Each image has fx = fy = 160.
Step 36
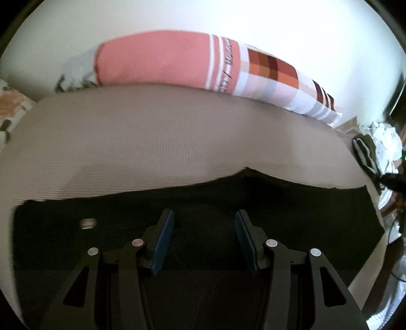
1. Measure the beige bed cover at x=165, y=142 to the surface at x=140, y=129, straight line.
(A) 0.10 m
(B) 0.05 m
(B) 0.05 m
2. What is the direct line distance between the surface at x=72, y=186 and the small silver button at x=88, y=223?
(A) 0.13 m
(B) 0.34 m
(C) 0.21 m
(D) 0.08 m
(D) 0.08 m
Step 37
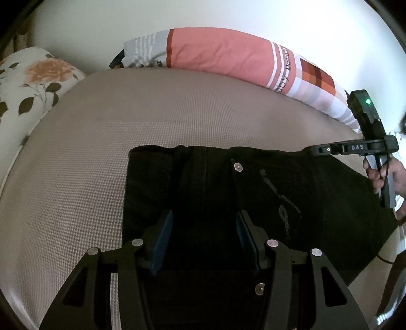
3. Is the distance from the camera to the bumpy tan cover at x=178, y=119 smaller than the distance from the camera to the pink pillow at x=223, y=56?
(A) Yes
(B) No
(A) Yes
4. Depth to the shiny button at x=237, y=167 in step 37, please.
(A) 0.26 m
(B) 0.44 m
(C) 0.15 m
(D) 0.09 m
(C) 0.15 m
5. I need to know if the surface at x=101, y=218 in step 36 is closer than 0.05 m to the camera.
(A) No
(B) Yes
(A) No
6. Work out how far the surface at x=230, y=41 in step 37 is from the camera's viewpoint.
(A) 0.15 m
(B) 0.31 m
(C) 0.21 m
(B) 0.31 m
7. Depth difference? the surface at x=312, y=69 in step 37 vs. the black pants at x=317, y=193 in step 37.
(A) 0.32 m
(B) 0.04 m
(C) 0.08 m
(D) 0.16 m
(D) 0.16 m
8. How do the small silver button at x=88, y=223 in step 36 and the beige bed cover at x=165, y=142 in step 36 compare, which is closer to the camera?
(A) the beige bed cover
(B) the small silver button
(B) the small silver button
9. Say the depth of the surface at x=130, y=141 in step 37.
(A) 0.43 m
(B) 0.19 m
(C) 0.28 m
(B) 0.19 m
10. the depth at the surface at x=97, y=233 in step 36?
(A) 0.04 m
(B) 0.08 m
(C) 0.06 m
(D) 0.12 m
(D) 0.12 m
